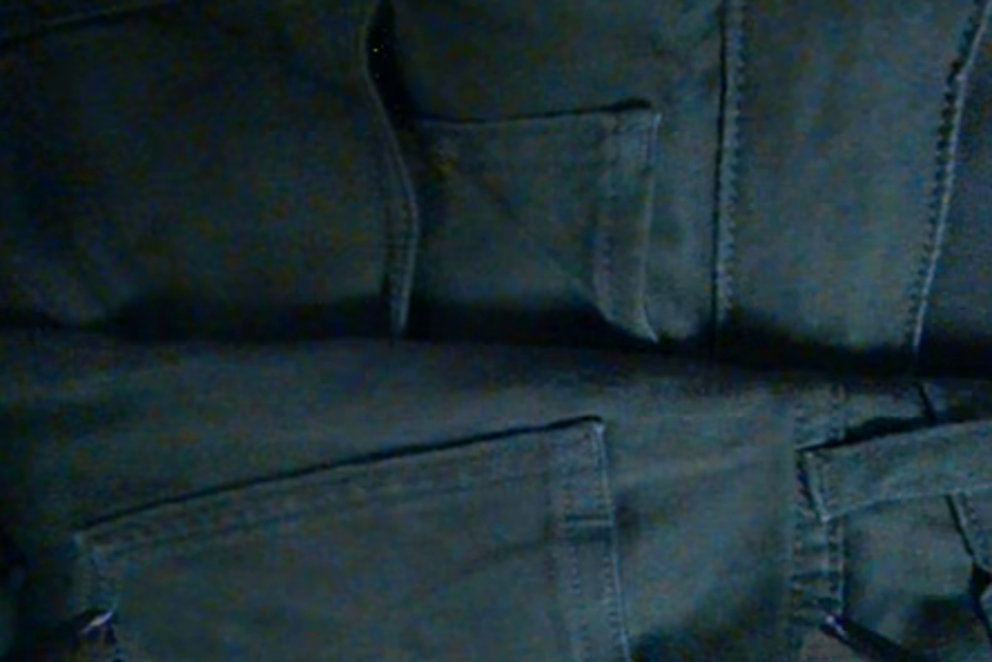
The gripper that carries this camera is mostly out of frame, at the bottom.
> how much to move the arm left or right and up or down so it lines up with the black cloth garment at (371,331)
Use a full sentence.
You point straight at the black cloth garment at (371,331) after moving 2 cm to the left and 1 cm up.
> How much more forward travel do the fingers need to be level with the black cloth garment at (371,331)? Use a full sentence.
Along the tool axis, the black cloth garment at (371,331) sits beyond the tool tip by 9 cm.
